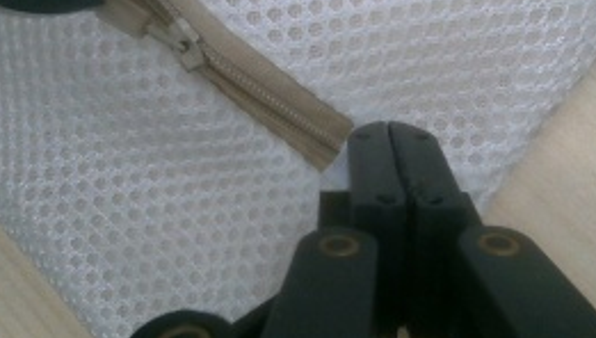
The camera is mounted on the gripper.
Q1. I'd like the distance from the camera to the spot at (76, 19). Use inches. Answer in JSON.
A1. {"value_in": 4.5}

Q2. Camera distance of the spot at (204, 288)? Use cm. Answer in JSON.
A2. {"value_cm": 10.4}

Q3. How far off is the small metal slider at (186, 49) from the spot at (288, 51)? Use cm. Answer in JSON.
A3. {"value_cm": 2.3}

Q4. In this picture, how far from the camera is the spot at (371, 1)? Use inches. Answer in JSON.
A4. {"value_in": 4.1}

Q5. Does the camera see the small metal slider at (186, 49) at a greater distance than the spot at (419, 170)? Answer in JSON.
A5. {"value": true}

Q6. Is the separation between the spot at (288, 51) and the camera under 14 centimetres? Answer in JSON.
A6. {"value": true}

